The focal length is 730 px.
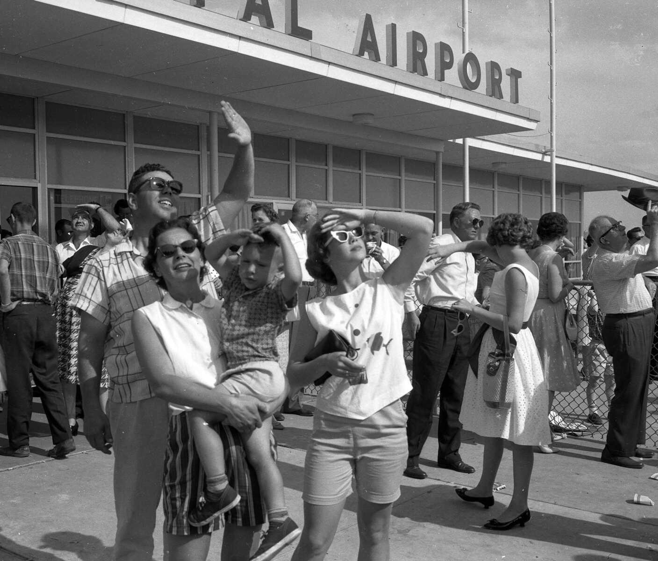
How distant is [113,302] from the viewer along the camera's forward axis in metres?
2.96

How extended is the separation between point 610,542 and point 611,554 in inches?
7.1

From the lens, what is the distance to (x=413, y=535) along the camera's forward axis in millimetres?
4344

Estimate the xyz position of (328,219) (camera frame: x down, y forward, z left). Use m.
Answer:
(-0.24, 2.92, 0.00)

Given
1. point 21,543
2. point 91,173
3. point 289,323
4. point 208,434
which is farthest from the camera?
point 91,173

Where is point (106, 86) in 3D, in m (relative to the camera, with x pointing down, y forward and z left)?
(-2.83, 10.66, 3.25)

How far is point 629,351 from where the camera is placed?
5781mm

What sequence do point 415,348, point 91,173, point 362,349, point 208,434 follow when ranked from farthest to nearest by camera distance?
point 91,173 → point 415,348 → point 362,349 → point 208,434

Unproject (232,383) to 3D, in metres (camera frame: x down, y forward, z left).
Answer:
(0.36, 2.58, 0.34)

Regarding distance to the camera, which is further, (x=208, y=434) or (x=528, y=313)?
(x=528, y=313)

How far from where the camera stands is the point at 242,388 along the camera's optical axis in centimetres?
258

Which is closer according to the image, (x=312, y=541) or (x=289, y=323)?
(x=312, y=541)

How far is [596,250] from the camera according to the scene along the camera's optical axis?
6559 mm

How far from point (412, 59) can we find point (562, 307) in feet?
29.3

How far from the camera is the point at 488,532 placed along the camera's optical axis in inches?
173

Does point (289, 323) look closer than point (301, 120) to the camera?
Yes

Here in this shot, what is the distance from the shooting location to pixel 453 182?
2061cm

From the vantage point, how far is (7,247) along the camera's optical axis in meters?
6.07

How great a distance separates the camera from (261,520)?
267cm

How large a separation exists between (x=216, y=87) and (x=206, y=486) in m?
9.87

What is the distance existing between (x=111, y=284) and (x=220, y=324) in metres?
0.56

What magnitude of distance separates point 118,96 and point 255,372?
9.44 m

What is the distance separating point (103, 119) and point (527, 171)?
1534 centimetres
